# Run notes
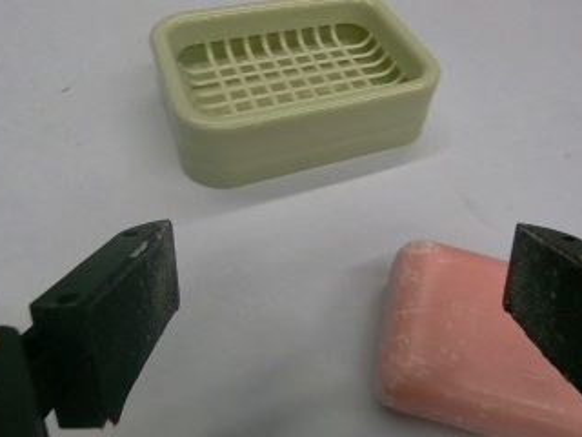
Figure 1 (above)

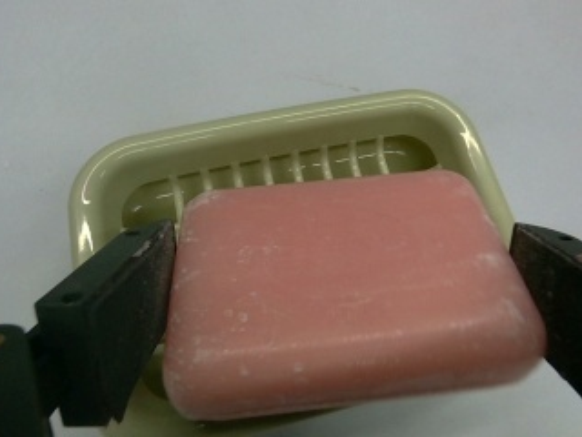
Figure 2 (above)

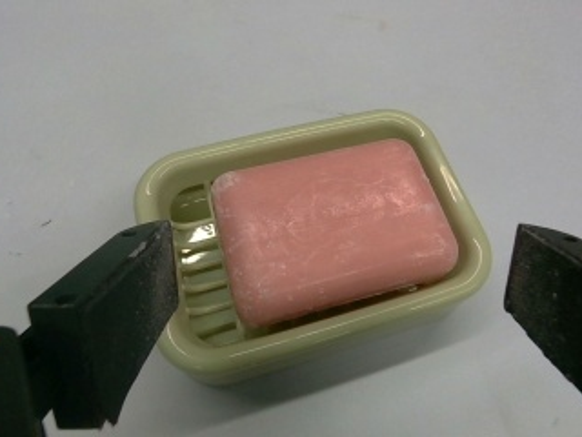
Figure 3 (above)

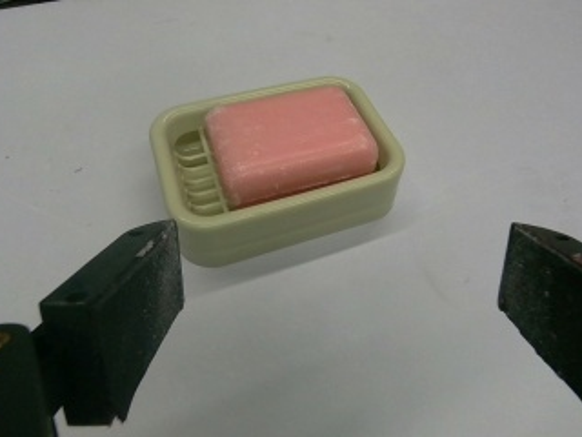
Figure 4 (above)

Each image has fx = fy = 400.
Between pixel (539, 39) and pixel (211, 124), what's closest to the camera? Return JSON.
{"value": "pixel (211, 124)"}

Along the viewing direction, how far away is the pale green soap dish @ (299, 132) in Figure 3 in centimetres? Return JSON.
{"value_cm": 16.1}

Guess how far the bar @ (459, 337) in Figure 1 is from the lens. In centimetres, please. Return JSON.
{"value_cm": 11.0}

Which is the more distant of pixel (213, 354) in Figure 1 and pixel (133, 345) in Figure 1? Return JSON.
{"value": "pixel (213, 354) in Figure 1"}

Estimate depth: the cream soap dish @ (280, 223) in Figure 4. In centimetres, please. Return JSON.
{"value_cm": 18.8}

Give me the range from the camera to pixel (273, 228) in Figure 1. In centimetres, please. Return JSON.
{"value_cm": 16.3}

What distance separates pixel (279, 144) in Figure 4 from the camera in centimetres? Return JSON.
{"value_cm": 18.6}

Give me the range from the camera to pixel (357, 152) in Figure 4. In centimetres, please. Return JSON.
{"value_cm": 19.0}

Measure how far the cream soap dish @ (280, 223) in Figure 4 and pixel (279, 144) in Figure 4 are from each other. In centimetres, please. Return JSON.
{"value_cm": 3.7}

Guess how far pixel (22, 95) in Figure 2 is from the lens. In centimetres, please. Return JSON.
{"value_cm": 15.4}

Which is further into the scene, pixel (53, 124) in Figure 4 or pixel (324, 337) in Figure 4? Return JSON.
{"value": "pixel (53, 124) in Figure 4"}

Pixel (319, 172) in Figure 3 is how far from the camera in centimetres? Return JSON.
{"value_cm": 13.8}

